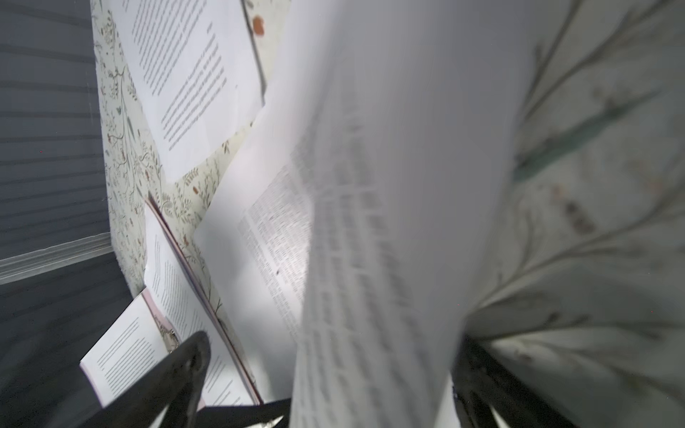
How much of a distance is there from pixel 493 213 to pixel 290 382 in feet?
0.633

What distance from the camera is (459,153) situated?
0.078m

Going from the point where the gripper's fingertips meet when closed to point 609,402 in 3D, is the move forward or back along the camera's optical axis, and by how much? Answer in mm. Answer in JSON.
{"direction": "back", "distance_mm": 26}

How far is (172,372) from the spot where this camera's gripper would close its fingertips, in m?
0.051

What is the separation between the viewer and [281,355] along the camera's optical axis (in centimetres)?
19.3

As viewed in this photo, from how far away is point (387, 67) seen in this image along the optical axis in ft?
0.283

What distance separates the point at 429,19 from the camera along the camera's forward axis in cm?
7.5

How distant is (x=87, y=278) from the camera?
2.372 ft

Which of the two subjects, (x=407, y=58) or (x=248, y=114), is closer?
(x=407, y=58)

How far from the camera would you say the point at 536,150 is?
0.066 meters

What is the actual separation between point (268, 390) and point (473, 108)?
26.3 cm

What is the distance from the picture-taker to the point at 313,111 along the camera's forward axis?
113 mm

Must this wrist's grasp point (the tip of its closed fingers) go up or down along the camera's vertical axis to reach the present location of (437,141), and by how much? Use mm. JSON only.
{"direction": "up", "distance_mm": 72}

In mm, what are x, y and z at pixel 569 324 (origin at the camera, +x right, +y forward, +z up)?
(70, 70, -32)

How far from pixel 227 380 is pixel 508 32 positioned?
37.5cm

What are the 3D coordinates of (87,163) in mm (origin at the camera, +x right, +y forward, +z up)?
(-541, 538, 95)

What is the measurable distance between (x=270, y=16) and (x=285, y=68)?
2.4 cm

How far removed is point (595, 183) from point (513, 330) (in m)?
0.048

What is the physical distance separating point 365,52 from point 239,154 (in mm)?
107

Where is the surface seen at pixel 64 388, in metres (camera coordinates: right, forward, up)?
(-0.666, 0.602, -0.425)

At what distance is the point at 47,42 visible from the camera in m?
0.345

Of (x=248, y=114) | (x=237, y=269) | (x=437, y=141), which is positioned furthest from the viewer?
(x=237, y=269)

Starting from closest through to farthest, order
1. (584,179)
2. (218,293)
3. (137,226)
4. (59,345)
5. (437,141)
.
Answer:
(584,179) → (437,141) → (218,293) → (137,226) → (59,345)

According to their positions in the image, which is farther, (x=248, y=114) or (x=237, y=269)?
(x=237, y=269)

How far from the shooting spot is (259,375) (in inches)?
9.13

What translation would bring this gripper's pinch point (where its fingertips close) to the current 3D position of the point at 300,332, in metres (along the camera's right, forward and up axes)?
(-0.018, 0.067, -0.028)

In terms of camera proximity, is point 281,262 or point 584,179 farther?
point 281,262
